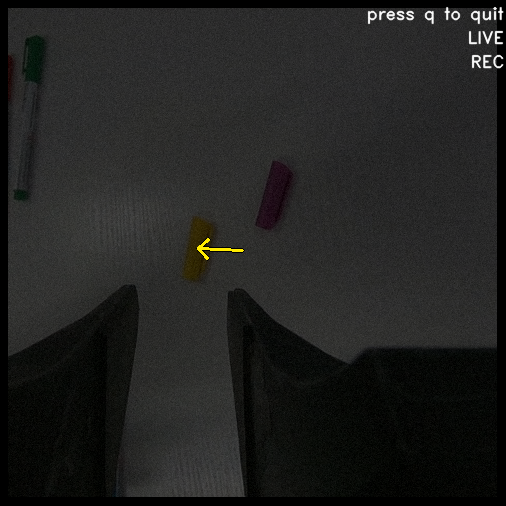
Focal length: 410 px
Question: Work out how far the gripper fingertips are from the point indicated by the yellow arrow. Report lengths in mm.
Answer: 117

